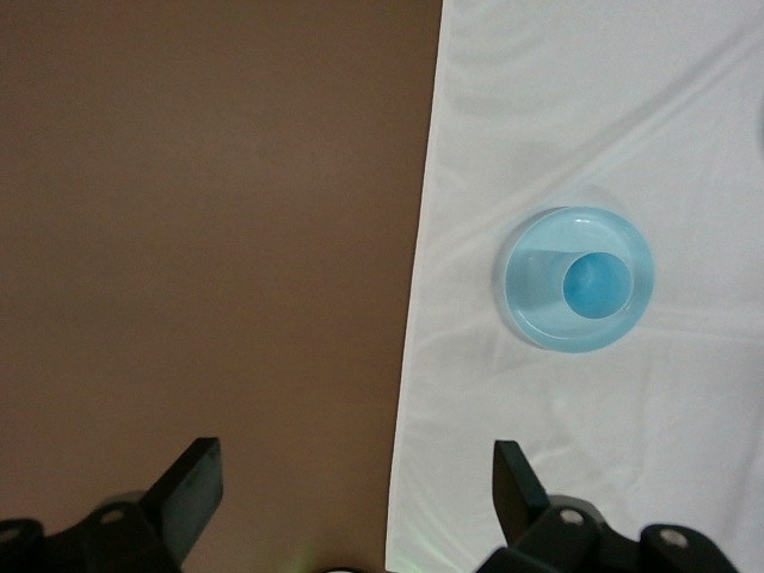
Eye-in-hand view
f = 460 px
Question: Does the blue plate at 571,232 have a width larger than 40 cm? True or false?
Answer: False

